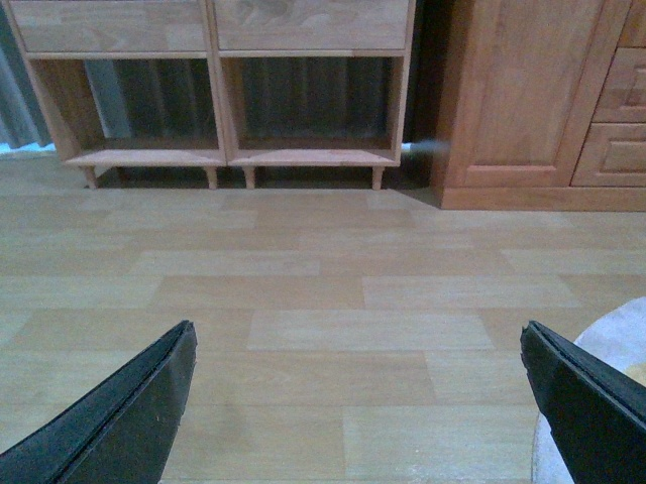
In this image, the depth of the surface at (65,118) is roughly 1.367 meters.
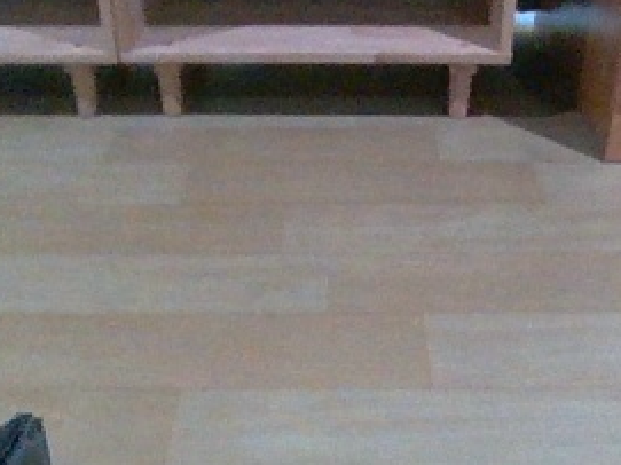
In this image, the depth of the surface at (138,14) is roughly 1.483 meters.
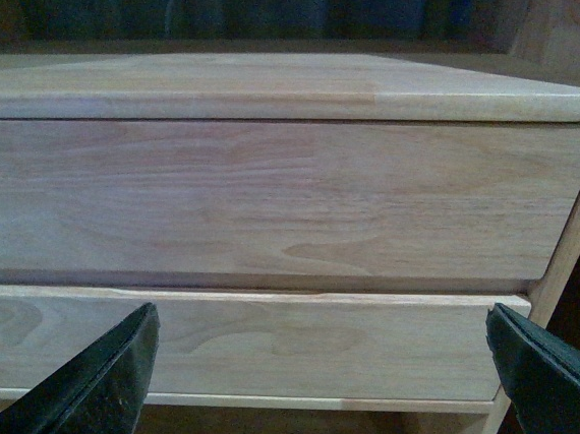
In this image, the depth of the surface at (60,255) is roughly 0.345 meters.
